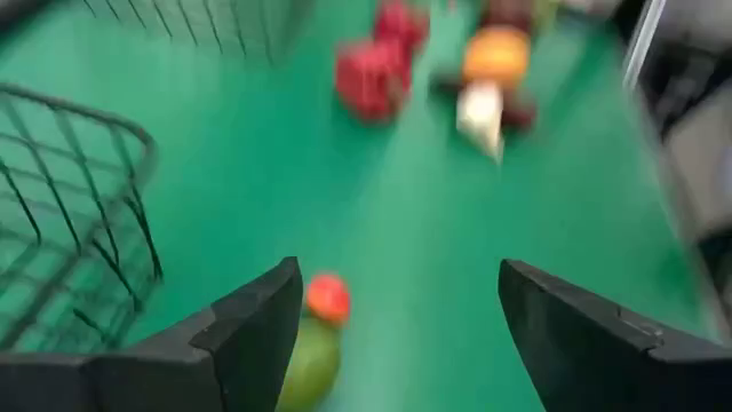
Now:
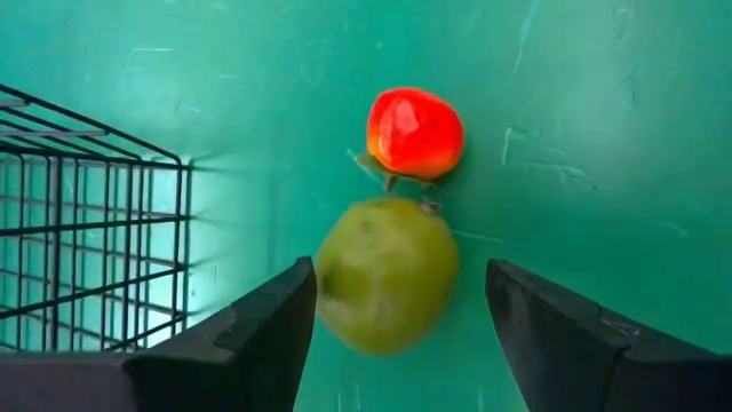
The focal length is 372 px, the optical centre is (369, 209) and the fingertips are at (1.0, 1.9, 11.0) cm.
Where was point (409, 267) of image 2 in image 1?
[322, 364]
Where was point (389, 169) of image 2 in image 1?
[319, 317]
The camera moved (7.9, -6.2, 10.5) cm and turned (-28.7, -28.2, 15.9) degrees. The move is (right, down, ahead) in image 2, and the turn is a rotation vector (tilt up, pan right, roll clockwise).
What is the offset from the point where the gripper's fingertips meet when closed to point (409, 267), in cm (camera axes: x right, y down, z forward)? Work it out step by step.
Same point in image 1: (322, 364)
Lens distortion: small
With the camera's turn undone = (322, 364) rotated by (28.7, 28.2, -15.9) degrees = (529, 152)
Shift in x = 529 − 409 = 120 px
Pixels from centre = 529 − 369 = 160 px
Depth = (focal length × move right − pixels from centre × move ahead) / shift = (372 × 7.9 − 160 × 10.5) / 120 = (2938.8 − 1680) / 120 = 1258.8 / 120 = 10.5 cm
Right of the camera = (x − centre x) × depth / focal length = (409 − 369) × 10.5 / 372 = 1.1 cm
Down from the camera = (y − centre y) × depth / focal length = (267 − 209) × 10.5 / 372 = 1.6 cm
From the fingertips = (right, down, depth) − fingertips = (1.1, 1.6, 10.5) − (1.0, 1.9, 11.0) = (0.1, -0.3, -0.5) cm
Would the fingertips close on that exact spot? yes
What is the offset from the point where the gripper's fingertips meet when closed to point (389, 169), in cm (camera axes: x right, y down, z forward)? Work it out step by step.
Same point in image 1: (319, 317)
Lens distortion: small
With the camera's turn undone = (319, 317) rotated by (28.7, 28.2, -15.9) degrees = (516, 108)
Shift in x = 516 − 389 = 127 px
Pixels from centre = 516 − 369 = 147 px
Depth = (focal length × move right − pixels from centre × move ahead) / shift = (372 × 7.9 − 147 × 10.5) / 127 = (2938.8 − 1543.5) / 127 = 1395.3 / 127 = 11.0 cm
Right of the camera = (x − centre x) × depth / focal length = (389 − 369) × 11.0 / 372 = 0.6 cm
Down from the camera = (y − centre y) × depth / focal length = (169 − 209) × 11.0 / 372 = -1.2 cm
From the fingertips = (right, down, depth) − fingertips = (0.6, -1.2, 11.0) − (1.0, 1.9, 11.0) = (-0.4, -3.1, 0.0) cm
Would the fingertips close on that exact spot? no
